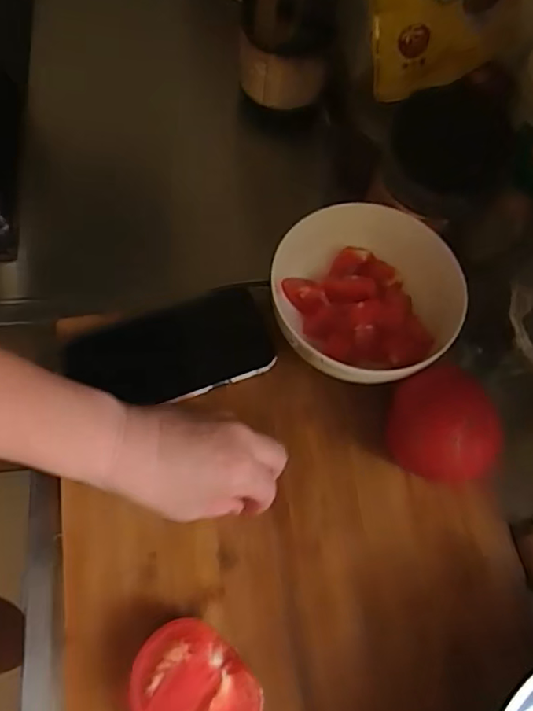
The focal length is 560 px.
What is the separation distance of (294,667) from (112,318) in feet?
0.988

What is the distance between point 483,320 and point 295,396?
0.549 feet

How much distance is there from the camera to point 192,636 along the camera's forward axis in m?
0.353

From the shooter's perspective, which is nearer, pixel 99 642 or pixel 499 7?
pixel 99 642

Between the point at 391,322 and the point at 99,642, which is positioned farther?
the point at 391,322

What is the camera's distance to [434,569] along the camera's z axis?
0.416 meters

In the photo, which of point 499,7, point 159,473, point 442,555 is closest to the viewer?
point 159,473

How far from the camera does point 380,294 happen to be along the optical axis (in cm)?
45.8

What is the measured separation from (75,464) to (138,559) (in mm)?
120

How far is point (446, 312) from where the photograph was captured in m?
0.463

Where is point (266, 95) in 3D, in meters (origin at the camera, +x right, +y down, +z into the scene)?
(0.000, -0.260, 0.561)

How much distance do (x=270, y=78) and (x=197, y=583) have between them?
460mm

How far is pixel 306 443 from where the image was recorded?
444 millimetres

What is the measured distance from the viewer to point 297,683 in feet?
1.252

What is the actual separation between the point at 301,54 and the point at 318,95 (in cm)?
5.5

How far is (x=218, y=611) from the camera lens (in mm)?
399

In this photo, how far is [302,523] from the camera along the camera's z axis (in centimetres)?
42.1

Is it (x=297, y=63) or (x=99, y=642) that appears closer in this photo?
(x=99, y=642)

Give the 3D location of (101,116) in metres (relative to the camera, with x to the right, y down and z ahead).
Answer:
(-0.209, -0.301, 0.707)

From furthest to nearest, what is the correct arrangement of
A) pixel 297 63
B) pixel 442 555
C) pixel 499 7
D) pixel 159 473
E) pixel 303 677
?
1. pixel 297 63
2. pixel 499 7
3. pixel 442 555
4. pixel 303 677
5. pixel 159 473

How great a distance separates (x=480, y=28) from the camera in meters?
0.474

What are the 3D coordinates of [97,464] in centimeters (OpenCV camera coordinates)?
(-9.8, 6.3, 32.4)

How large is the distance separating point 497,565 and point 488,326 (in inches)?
7.25
